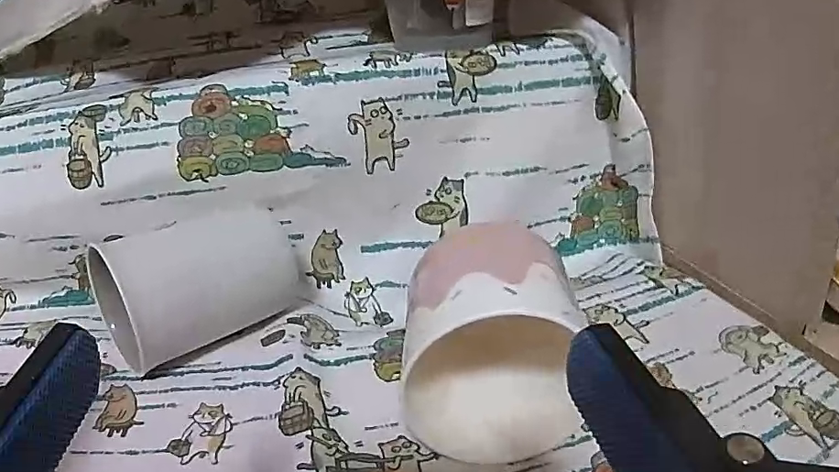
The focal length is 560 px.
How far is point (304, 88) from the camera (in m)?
0.367
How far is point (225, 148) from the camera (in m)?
0.362
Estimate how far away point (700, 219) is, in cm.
32.9
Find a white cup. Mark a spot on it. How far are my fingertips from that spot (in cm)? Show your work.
Where the fingertips would meet: pixel (340, 319), depth ≈ 12.9 cm
White cup: pixel (190, 283), depth ≈ 29.2 cm
Forward = object depth - fingertip depth = 29.2 - 12.9 = 16.3 cm
Right of the fingertips ≈ -7.9 cm
Down from the fingertips ≈ 2.8 cm
Total distance = √(forward² + right² + down²) = √(16.3² + (-7.9)² + 2.8²) = 18.3 cm
